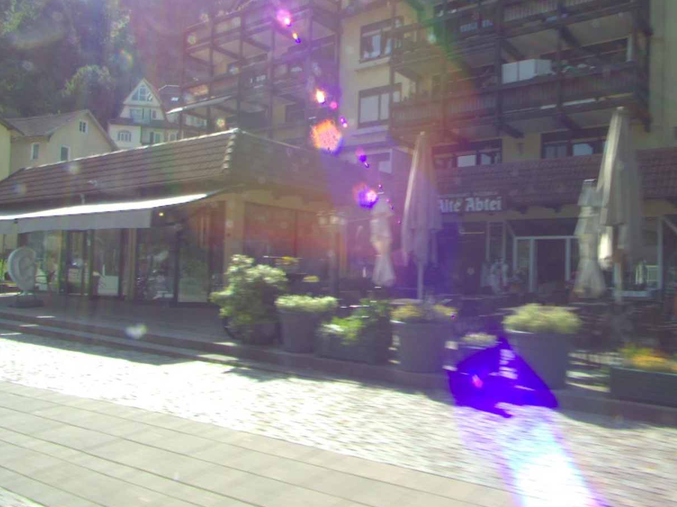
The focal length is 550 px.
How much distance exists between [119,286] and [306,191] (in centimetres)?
1016

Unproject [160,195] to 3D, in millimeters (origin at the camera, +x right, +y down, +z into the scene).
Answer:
(-4485, -1435, 14907)

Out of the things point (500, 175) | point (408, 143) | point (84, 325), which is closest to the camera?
point (84, 325)

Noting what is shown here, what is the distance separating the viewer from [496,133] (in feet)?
57.4

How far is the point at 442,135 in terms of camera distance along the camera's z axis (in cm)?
1884

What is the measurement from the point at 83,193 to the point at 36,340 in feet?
20.6

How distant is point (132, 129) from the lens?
2972 inches

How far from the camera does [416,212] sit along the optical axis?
1205cm

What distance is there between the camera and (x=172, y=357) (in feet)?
30.4

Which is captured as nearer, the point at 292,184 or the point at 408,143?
the point at 292,184

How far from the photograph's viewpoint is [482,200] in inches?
613

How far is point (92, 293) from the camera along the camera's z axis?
18.0m

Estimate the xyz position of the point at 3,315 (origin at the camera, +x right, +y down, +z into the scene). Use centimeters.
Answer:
(-782, 141, 1429)

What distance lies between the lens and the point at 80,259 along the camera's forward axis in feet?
73.5

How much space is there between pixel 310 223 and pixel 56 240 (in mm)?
11437

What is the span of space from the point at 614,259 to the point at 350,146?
15.7m

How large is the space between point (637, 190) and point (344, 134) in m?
16.4

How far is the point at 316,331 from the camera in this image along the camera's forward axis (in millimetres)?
8252

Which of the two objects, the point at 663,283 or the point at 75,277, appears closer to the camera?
the point at 663,283

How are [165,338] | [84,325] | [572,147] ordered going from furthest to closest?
[572,147]
[84,325]
[165,338]

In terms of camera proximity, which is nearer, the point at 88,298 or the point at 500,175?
the point at 500,175

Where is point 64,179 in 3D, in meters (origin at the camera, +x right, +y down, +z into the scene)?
(-8.46, -2.25, 18.64)

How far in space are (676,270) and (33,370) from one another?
49.2 ft
